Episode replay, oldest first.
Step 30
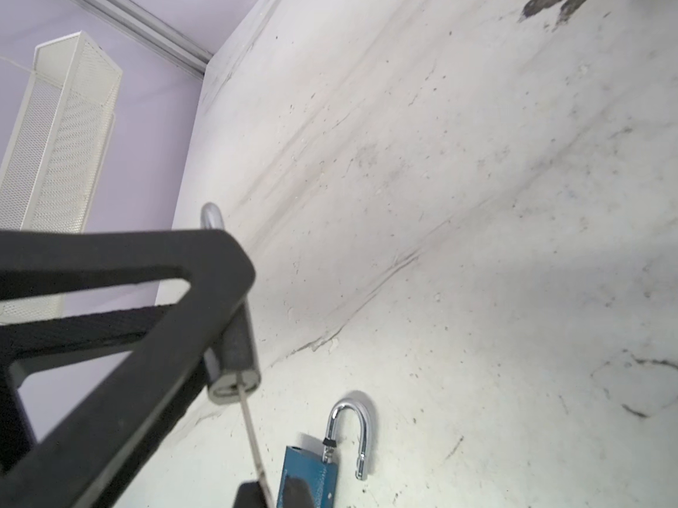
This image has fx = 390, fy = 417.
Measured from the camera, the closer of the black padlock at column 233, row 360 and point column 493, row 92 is the black padlock at column 233, row 360.
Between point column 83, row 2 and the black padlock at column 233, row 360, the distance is 0.73 m.
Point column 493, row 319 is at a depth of 0.19 m.
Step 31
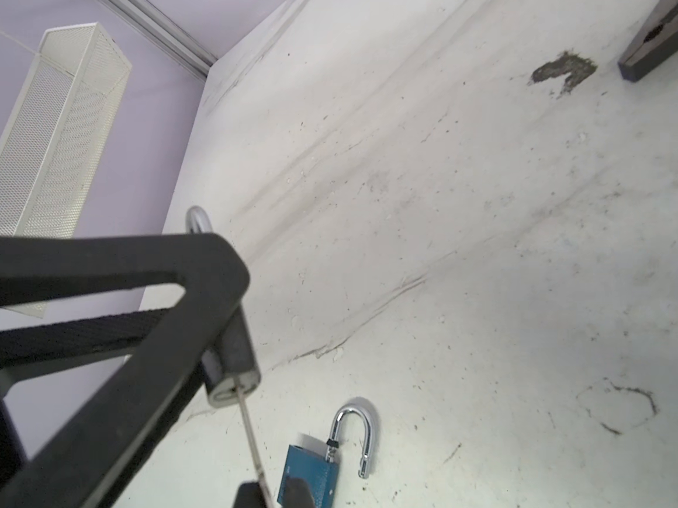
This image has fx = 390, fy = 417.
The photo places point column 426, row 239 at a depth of 0.27 m.
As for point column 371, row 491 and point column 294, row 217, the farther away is point column 294, row 217.
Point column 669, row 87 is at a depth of 0.21 m.
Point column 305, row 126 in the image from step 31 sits 0.41 m from the camera.
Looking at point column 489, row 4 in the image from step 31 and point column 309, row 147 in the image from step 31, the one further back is point column 309, row 147 in the image from step 31.
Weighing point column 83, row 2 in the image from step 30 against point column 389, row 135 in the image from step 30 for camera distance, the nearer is point column 389, row 135 in the image from step 30.
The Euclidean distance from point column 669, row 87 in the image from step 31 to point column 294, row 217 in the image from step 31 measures 0.25 m.
